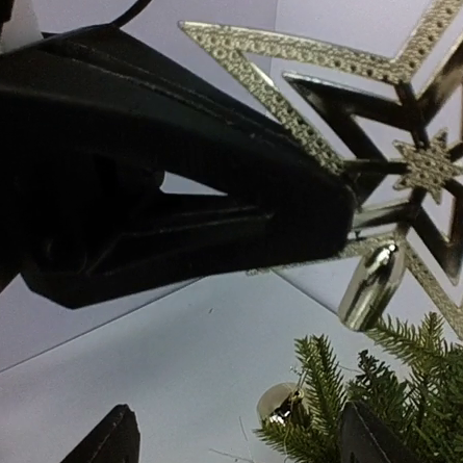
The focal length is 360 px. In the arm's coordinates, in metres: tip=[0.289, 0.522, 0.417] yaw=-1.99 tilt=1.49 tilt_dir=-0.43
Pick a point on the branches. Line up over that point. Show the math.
Branches: at (326, 399)
Where the gripper would land: (239, 424)
Error right in the image ~ 0.070 m
Error up in the image ~ 0.085 m
Image right, in the arm's axes = (cos(yaw), sin(yaw)) = (cos(-1.99), sin(-1.99)) = (-0.407, -0.913)
Image up, in the arm's axes = (-sin(yaw), cos(yaw)) = (0.913, -0.407)
Move = error right * image right + error up * image up = 0.070 * (-0.407, -0.913) + 0.085 * (0.913, -0.407) = (0.049, -0.099) m
New position = tip + move = (0.289, 0.522) + (0.049, -0.099) = (0.338, 0.423) m
Distance to move = sqrt(0.049**2 + (-0.099)**2) = 0.110 m
Lined up to begin with (within 0.02 m)? 0.110 >= 0.02, so no
